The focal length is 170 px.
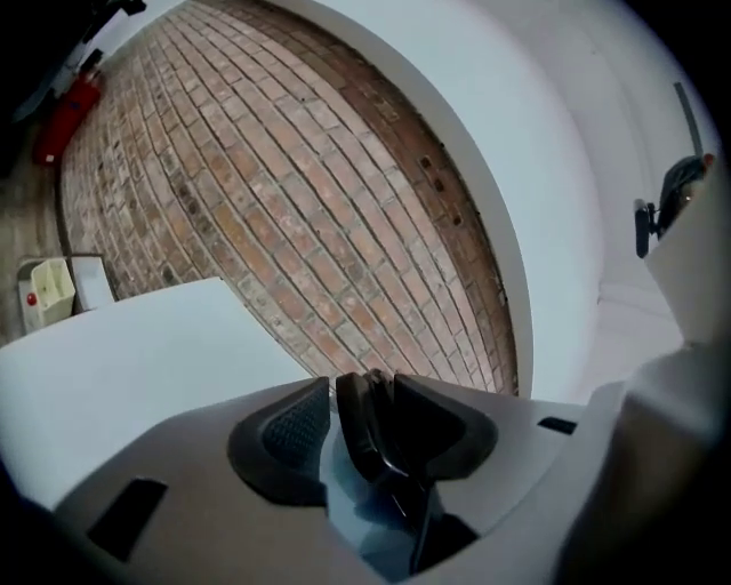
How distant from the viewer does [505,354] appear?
65.5 cm

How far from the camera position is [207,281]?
290 mm

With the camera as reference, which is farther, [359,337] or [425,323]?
[425,323]

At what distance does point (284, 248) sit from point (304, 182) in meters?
0.164

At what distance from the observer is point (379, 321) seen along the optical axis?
466 millimetres

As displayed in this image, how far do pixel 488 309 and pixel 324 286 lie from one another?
58.4 centimetres

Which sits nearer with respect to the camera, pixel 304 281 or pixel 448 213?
pixel 304 281

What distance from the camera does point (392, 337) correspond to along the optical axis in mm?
482

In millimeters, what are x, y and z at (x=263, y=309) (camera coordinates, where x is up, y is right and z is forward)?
(-44, -241, 385)

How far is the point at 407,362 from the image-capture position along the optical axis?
1.689 feet

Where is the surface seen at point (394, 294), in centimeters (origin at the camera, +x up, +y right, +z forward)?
(-0.9, 8.6, 45.9)

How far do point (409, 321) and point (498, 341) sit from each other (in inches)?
19.10

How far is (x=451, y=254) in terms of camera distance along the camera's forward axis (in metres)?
0.479

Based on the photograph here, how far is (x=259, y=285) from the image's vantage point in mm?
374

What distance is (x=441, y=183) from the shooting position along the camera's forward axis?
1.412 feet

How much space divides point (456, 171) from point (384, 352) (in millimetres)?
593

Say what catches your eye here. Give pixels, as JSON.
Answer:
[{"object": "black side handle", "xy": [359, 430]}]
